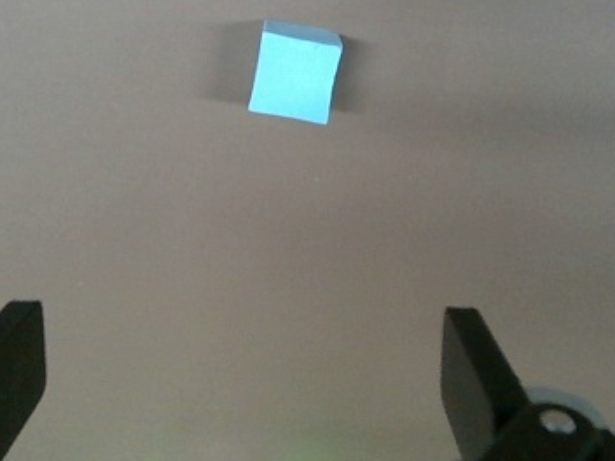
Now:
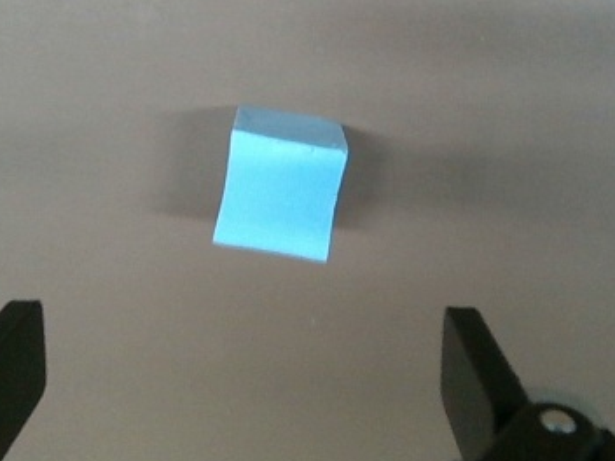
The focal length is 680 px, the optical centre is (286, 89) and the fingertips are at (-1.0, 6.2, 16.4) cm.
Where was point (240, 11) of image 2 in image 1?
out of view
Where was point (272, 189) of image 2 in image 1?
[289, 74]
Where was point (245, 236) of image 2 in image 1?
[269, 107]
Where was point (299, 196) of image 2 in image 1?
[307, 79]
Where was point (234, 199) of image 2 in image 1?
[262, 82]
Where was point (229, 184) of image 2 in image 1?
[259, 72]
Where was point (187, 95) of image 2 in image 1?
[228, 11]
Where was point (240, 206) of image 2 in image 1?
[266, 87]
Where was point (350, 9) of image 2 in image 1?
out of view
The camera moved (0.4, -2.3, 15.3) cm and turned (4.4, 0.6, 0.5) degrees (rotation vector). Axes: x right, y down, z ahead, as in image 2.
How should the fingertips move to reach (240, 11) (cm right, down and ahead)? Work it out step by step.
Same point in image 1: out of view, so can't triangulate
Estimated depth: about 37.8 cm
Right of the camera = (x - centre x) * depth / focal length = (240 - 286) * 37.8 / 680 = -2.6 cm
Down from the camera = (y - centre y) * depth / focal length = (11 - 89) * 37.8 / 680 = -4.3 cm
Offset = (right, down, depth) - fingertips = (-2.6, -4.3, 37.8) - (-1.0, 6.2, 16.4) = (-1.6, -10.5, 21.4) cm
Would closing now pinch that exact spot? no
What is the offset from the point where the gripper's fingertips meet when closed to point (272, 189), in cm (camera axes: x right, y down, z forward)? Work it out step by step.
Same point in image 1: (289, 74)
Lens distortion: small
With the camera's turn undone = (289, 74) rotated by (-4.4, -0.6, -0.5) degrees = (282, 126)
Parallax in y = 126 - 189 = -63 px
Pixels from centre = 126 - 89 = 37 px
Depth = (focal length * move down - pixels from centre * move ahead) / parallax = (680 * (-2.3) - 37 * 15.3) / (-63) = (-1564 - 566.1) / (-63) = -2130.1 / (-63) = 33.8 cm
Right of the camera = (x - centre x) * depth / focal length = (272 - 286) * 33.8 / 680 = -0.7 cm
Down from the camera = (y - centre y) * depth / focal length = (189 - 89) * 33.8 / 680 = 5.0 cm
Offset = (right, down, depth) - fingertips = (-0.7, 5.0, 33.8) - (-1.0, 6.2, 16.4) = (0.3, -1.2, 17.4) cm
Would closing now pinch that exact spot? no
